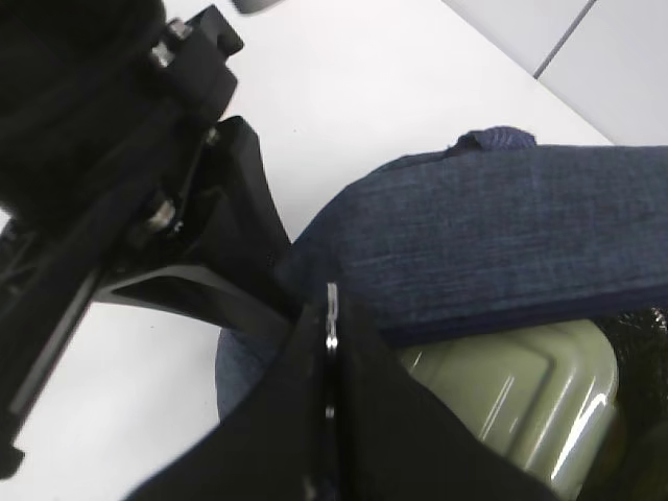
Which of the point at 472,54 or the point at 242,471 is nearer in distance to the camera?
the point at 242,471

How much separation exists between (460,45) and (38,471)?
515 millimetres

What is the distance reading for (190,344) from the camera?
29.3 cm

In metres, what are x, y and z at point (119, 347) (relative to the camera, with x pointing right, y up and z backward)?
(-0.119, -0.063, -0.282)

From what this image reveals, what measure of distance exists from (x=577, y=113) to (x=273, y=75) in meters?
0.317

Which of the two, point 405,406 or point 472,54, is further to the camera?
point 472,54

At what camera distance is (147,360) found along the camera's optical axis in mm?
282

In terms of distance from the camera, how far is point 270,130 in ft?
1.341

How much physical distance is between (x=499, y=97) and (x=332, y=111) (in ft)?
0.606

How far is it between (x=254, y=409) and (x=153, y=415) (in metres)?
0.220

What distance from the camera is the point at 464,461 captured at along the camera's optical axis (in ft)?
0.206

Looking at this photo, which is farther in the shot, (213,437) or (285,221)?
(285,221)

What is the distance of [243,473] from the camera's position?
0.061 meters

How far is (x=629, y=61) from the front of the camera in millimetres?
478

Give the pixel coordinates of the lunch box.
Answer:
(511, 391)

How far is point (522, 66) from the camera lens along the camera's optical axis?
1.822 ft

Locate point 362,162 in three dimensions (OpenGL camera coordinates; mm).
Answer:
(21, 56, -417)

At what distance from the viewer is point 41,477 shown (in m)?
0.242
